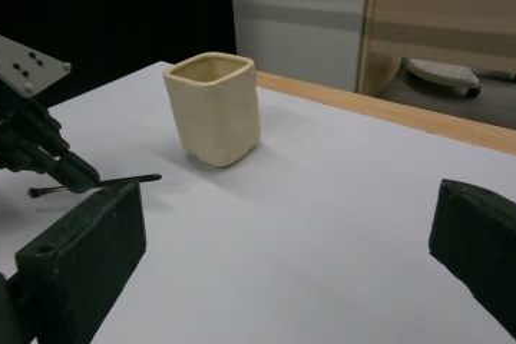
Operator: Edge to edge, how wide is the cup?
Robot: Approximately 96mm
